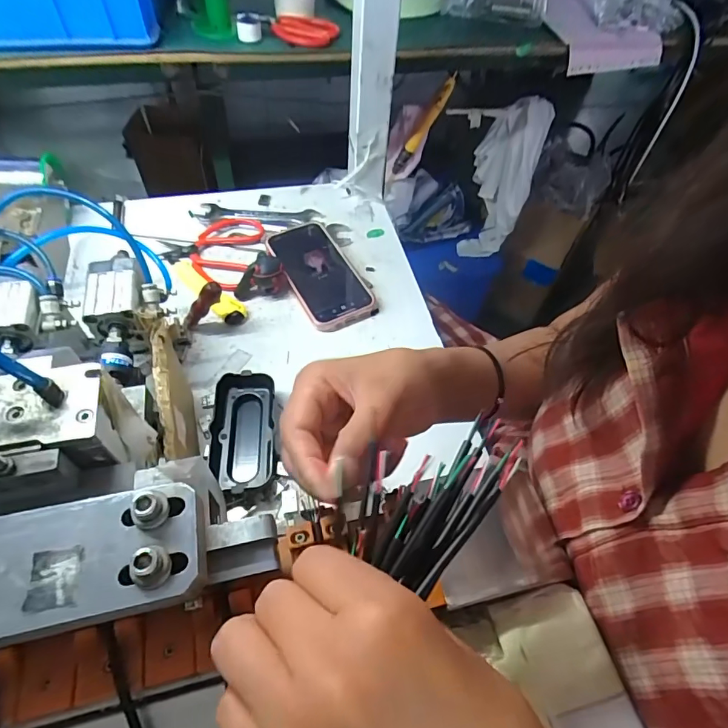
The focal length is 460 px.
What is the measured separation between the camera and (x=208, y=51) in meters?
0.540

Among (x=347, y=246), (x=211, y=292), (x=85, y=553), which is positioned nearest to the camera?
(x=85, y=553)

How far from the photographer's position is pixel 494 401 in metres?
0.329

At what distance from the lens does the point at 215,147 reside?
1390mm

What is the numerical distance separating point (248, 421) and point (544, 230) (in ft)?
3.193

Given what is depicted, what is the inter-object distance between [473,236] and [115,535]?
108.7 cm

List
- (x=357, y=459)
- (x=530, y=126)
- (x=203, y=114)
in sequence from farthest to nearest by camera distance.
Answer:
(x=203, y=114) → (x=530, y=126) → (x=357, y=459)

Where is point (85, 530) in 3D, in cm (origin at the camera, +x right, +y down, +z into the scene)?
(-9.9, 5.9, 16.2)

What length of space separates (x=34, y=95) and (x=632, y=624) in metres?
1.950

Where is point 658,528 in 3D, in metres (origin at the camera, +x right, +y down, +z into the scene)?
(0.143, 0.080, 0.221)

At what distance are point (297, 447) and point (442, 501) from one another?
0.073 meters

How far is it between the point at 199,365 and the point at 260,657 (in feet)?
1.138

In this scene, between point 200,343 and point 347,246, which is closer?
point 200,343

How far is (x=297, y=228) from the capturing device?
0.560 meters

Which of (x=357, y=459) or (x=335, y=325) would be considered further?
(x=335, y=325)

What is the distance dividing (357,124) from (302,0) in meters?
0.196

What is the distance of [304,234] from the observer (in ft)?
1.785

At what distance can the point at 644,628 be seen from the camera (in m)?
0.210

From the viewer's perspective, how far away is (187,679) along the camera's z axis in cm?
20.9

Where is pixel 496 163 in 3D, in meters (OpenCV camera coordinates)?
(0.272, -0.413, 0.936)

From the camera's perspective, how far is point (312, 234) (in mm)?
546

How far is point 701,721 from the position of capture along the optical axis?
18.1 centimetres

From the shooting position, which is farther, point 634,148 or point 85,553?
point 634,148
